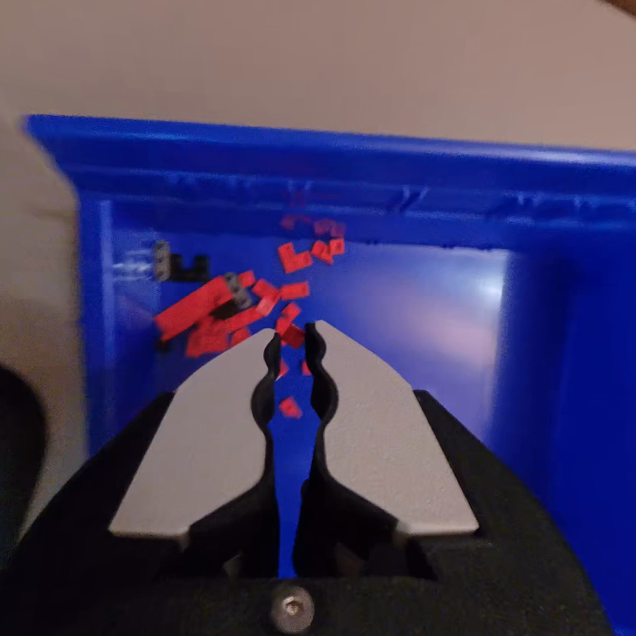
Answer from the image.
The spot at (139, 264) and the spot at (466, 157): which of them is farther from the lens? spot at (139, 264)
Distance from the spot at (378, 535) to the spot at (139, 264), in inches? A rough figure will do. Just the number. 7
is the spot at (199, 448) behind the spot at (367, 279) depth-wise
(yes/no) No.
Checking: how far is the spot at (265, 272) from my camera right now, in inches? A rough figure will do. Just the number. 9
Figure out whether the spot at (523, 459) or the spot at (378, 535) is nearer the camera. spot at (378, 535)
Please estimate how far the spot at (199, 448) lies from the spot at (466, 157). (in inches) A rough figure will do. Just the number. 5
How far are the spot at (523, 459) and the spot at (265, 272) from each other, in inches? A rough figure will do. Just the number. 8
